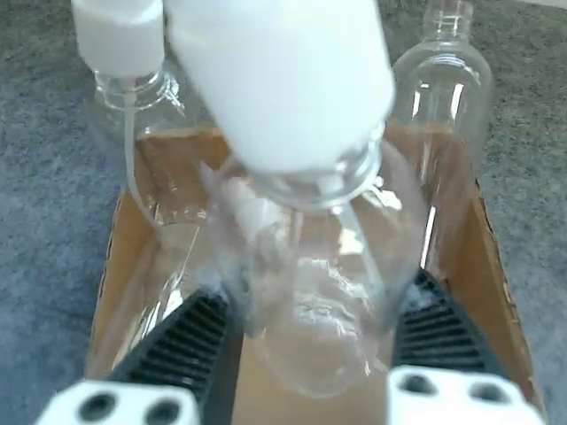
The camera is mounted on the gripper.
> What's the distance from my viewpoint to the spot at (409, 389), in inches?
3.0
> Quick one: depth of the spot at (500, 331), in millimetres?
151
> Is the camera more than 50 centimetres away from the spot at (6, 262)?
Nope.
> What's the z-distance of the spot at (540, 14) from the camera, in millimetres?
272
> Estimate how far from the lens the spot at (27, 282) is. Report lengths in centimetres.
19.2
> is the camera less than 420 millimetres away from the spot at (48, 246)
Yep.
